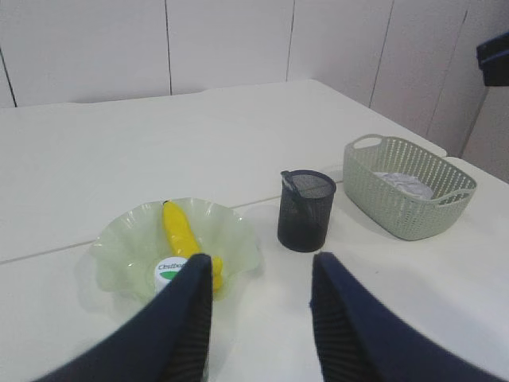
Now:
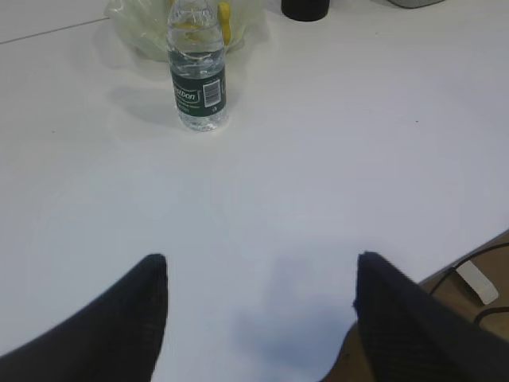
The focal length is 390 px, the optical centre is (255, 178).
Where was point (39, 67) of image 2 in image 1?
[5, 306]
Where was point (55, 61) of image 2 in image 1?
[25, 299]
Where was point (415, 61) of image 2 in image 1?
[425, 313]
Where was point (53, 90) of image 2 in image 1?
[12, 343]
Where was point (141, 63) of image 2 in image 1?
[120, 304]
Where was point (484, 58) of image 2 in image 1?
[500, 311]
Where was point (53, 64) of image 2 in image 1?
[22, 303]
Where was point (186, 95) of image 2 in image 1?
out of view
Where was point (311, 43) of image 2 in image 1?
[310, 281]
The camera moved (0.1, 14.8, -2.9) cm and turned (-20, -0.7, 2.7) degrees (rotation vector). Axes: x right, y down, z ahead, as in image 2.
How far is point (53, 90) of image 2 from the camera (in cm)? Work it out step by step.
Same point in image 1: (12, 343)
Lens distortion: small
With the camera's turn undone = (12, 343) rotated by (20, 0.7, -2.7) degrees = (42, 207)
Shift in y = 207 - 90 = 117 px
Pixels from centre = 207 - 178 = 29 px
Depth = (focal length * move down - pixels from centre * move ahead) / shift = (390 * 14.8 - 29 * (-2.9)) / 117 = (5772 - (-84.1)) / 117 = 5856.1 / 117 = 50.1 cm
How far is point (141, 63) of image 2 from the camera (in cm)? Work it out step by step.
Same point in image 1: (120, 304)
Lens distortion: small
With the camera's turn undone = (120, 304) rotated by (20, 0.7, -2.7) degrees = (135, 169)
Shift in y = 169 - 63 = 106 px
Pixels from centre = 169 - 178 = -9 px
Depth = (focal length * move down - pixels from centre * move ahead) / shift = (390 * 14.8 - (-9) * (-2.9)) / 106 = (5772 - 26.1) / 106 = 5745.9 / 106 = 54.2 cm
